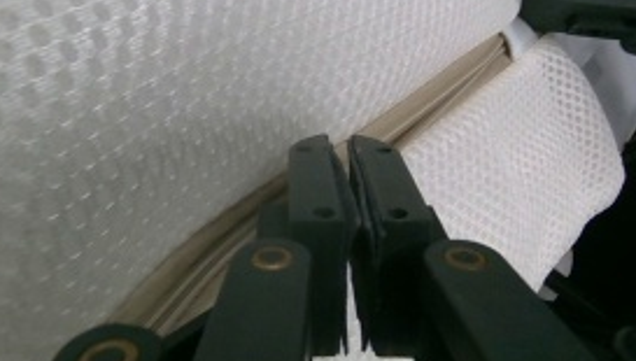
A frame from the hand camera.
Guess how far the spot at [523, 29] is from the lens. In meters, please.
0.202 m
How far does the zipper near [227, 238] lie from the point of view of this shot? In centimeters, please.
10.7 cm
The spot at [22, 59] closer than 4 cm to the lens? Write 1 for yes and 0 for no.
0
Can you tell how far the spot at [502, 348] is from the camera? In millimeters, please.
56 mm
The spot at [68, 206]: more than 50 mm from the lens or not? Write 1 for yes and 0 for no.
1
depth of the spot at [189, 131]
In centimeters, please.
11.4 cm
